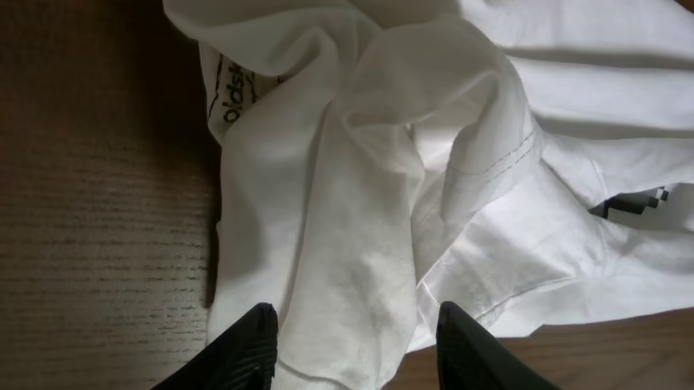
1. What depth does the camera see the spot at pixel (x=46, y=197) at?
11.1cm
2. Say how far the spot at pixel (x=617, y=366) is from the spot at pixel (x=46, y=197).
36.3cm
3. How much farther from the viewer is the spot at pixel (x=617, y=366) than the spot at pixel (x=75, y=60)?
16.2cm
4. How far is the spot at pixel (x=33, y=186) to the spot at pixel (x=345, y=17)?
11.6cm
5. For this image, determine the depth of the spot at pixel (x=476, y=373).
6.5cm
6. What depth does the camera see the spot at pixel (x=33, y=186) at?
10.9cm
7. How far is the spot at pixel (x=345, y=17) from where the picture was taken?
12.5cm
